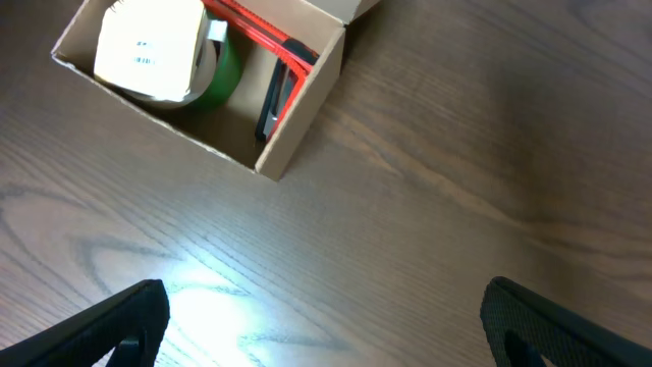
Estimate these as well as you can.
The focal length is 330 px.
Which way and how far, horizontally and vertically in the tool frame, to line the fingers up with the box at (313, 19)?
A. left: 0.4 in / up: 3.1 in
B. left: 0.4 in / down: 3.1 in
A.

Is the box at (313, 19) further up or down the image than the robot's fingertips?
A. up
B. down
A.

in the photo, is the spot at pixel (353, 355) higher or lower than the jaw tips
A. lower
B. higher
A.

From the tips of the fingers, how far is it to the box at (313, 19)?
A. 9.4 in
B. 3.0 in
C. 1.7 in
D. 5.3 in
A.

